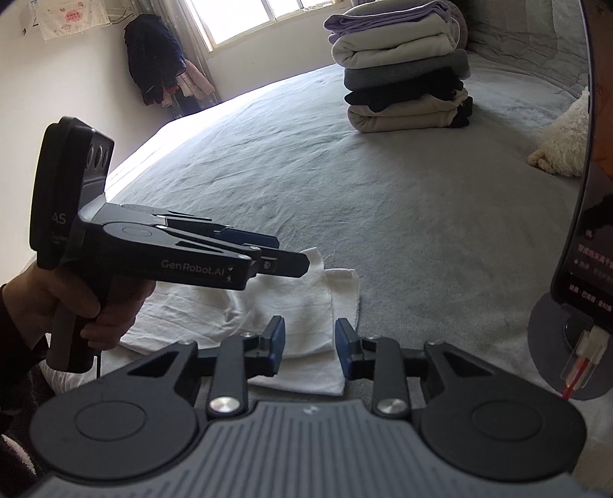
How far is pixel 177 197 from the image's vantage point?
51.9 centimetres

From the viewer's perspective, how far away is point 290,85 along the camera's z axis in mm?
1147

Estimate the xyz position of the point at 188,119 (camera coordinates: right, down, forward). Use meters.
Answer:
(-0.783, -0.878, 1.594)

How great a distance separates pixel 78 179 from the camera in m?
0.111

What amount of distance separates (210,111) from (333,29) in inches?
55.90

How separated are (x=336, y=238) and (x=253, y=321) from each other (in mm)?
106

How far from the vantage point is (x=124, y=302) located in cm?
16.9

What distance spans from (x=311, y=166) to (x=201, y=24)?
292.6 centimetres

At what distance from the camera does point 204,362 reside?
0.084m

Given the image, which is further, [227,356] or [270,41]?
[270,41]

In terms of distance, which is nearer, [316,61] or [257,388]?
[257,388]

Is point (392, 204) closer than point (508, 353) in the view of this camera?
No

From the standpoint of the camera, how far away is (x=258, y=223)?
32.5 centimetres

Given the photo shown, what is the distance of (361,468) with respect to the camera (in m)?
0.039

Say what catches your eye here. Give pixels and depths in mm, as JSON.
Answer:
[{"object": "white garment", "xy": [267, 307], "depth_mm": 223}]

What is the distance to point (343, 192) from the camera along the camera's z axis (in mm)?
317

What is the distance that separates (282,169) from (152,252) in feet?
1.064

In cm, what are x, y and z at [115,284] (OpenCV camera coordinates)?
(-12.8, 2.0, 15.8)
